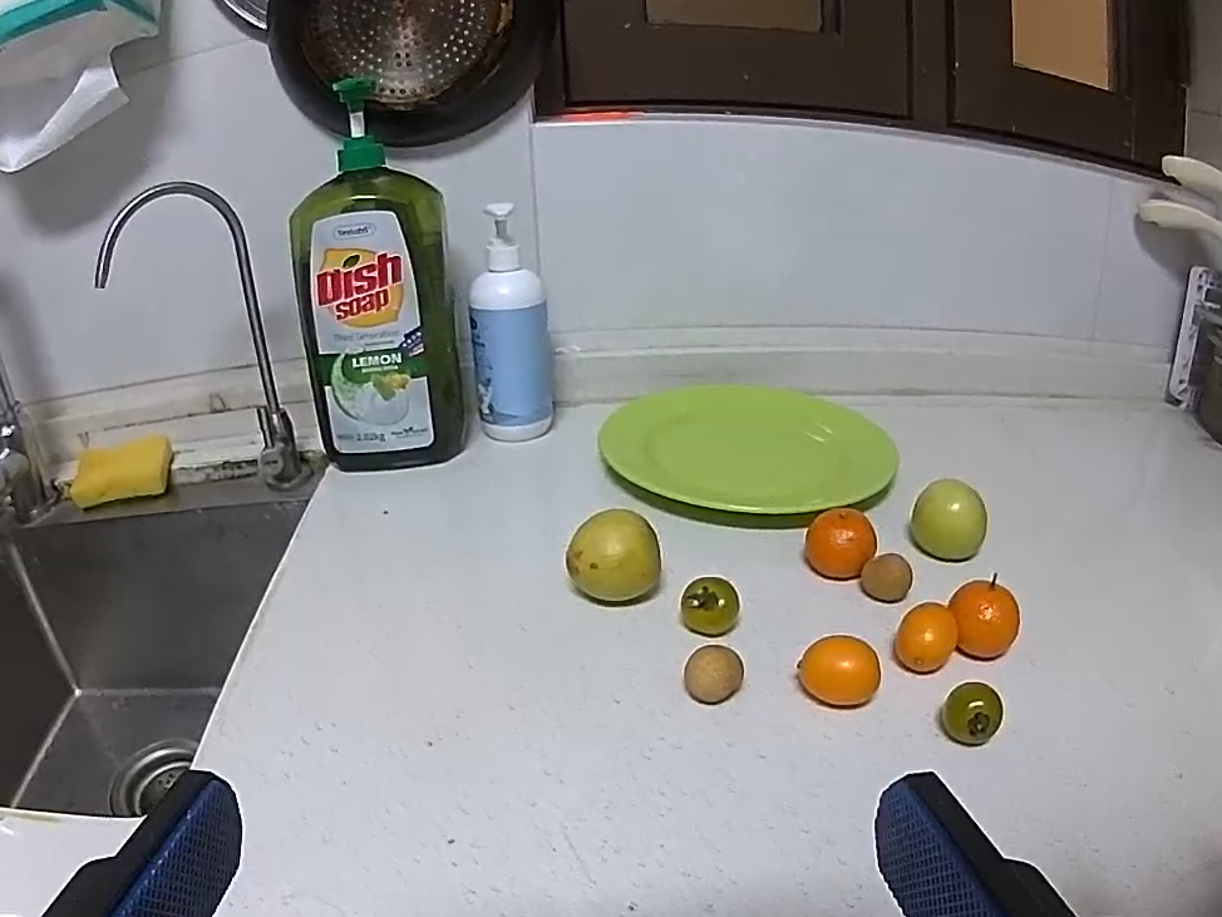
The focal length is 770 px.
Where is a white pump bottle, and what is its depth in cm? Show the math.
Location: (512, 348)
Endpoints: (469, 325), (547, 319)
Apparent size = sqrt((547 - 469)^2 + (325 - 319)^2) = 78 px
Physical size: about 5.9 cm
Distance from the camera = focal length * physical size / apparent size = 770 * 5.9 / 78 = 58.2 cm
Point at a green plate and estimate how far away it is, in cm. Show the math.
Location: (747, 450)
Endpoints: (598, 443), (898, 466)
Apparent size = sqrt((898 - 598)^2 + (466 - 443)^2) = 301 px
Physical size: about 21.8 cm
Distance from the camera = focal length * physical size / apparent size = 770 * 21.8 / 301 = 55.8 cm
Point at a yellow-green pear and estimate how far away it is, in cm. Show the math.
Location: (612, 557)
Endpoints: (613, 508), (613, 605)
Apparent size = 605 - 508 = 97 px
Physical size: about 5.1 cm
Distance from the camera = focal length * physical size / apparent size = 770 * 5.1 / 97 = 40.5 cm
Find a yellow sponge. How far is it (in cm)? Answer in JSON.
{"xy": [119, 473], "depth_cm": 59.6}
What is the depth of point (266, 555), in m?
0.609
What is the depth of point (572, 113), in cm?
58.6
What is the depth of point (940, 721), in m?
0.322
